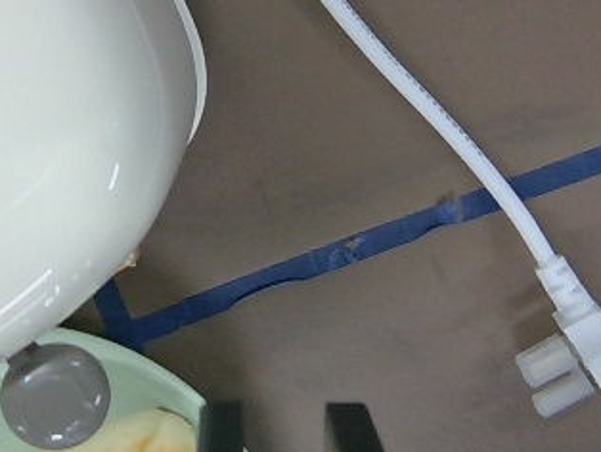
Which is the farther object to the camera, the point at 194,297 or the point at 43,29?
the point at 194,297

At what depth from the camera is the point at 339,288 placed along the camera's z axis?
0.33 meters

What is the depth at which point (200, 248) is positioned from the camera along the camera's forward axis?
12.87 inches

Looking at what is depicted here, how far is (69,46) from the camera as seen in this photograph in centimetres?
15.7

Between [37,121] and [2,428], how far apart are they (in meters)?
0.21

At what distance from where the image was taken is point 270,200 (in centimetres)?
32.4

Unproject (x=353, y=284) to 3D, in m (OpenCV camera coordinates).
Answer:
(0.019, 0.021, 0.334)

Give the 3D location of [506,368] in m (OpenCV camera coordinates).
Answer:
(0.076, 0.053, 0.347)

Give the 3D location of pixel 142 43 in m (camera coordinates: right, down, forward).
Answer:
(-0.031, -0.036, 0.170)

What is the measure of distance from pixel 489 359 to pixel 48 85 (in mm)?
233

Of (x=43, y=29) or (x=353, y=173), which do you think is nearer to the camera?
(x=43, y=29)

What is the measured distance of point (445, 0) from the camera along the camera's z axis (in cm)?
31.0

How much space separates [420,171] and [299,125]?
4.7 centimetres

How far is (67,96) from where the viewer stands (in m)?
0.16

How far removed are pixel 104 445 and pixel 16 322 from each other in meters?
0.16

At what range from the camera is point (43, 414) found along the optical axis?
19.5cm

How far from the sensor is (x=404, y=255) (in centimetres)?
33.3

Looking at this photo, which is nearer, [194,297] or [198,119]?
[198,119]

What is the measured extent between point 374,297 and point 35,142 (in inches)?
7.72

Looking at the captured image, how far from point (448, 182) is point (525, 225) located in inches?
1.19

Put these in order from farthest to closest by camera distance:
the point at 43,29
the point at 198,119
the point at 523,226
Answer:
the point at 523,226 → the point at 198,119 → the point at 43,29

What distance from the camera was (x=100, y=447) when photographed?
316 mm

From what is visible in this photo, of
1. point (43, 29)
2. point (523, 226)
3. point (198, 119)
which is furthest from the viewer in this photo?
point (523, 226)
